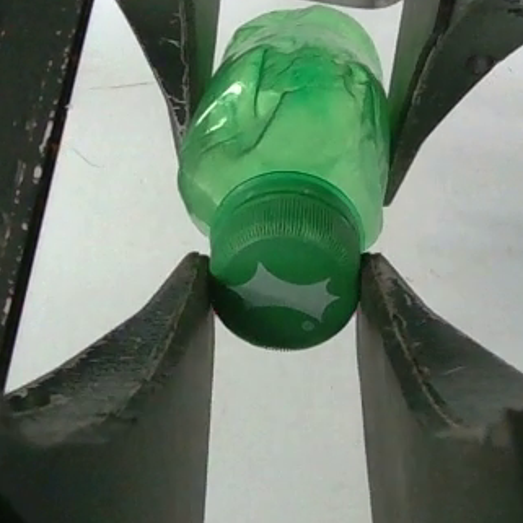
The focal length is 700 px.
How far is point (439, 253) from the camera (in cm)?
44.4
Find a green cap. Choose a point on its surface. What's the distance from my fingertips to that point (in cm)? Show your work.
Where the fingertips would meet: at (285, 269), depth ≈ 14.9 cm
Green cap: at (285, 233), depth ≈ 13.1 cm
Forward = object depth - fingertip depth = 13.1 - 14.9 = -1.8 cm
Right of the fingertips ≈ 0.0 cm
Down from the fingertips ≈ -0.9 cm
Total distance = sqrt(forward^2 + right^2 + down^2) = sqrt((-1.8)^2 + 0.0^2 + (-0.9)^2) = 2.0 cm
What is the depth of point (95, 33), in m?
0.434
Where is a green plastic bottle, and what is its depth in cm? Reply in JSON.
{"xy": [285, 142], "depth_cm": 16.8}
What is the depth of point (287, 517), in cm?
37.3
